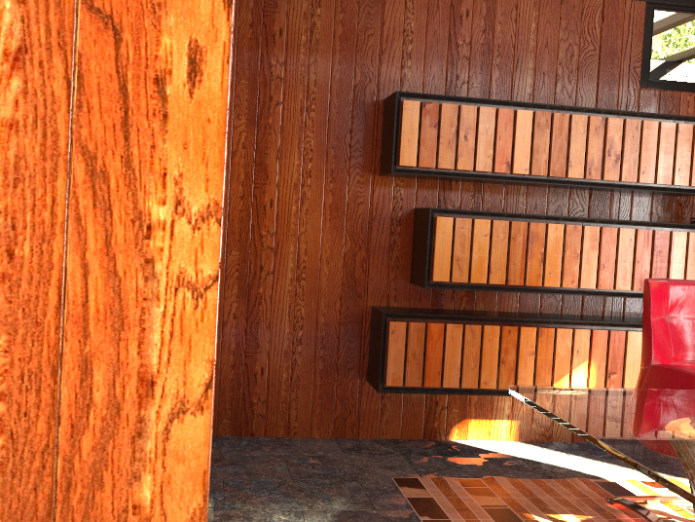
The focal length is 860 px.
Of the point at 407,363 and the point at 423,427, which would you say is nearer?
the point at 407,363

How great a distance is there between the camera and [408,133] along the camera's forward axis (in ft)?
13.4

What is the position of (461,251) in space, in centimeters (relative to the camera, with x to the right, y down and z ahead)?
(55, -4, 416)

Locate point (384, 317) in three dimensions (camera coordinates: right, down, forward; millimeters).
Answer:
(175, 273, 4139)

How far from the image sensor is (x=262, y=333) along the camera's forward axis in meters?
4.35

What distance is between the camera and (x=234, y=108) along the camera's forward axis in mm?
4273

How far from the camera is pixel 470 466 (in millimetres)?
4066

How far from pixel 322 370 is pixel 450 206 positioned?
42.1 inches

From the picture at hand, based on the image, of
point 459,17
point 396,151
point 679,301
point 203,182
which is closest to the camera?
point 203,182

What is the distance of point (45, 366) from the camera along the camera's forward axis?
86 centimetres

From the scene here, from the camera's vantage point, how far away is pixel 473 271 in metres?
4.18

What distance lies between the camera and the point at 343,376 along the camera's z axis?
443 centimetres

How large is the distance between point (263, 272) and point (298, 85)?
37.5 inches

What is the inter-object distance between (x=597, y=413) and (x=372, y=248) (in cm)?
221

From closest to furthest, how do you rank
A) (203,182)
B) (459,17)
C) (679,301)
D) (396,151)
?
(203,182) < (679,301) < (396,151) < (459,17)

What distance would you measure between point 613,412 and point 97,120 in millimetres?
1867

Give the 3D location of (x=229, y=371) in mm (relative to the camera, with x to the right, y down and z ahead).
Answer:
(-594, 555, 4339)

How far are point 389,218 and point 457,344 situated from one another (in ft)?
2.41

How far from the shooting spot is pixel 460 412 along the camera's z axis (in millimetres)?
4540

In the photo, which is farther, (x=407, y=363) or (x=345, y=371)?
(x=345, y=371)

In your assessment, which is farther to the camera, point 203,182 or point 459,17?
point 459,17

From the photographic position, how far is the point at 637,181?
432cm

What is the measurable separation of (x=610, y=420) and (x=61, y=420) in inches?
67.3
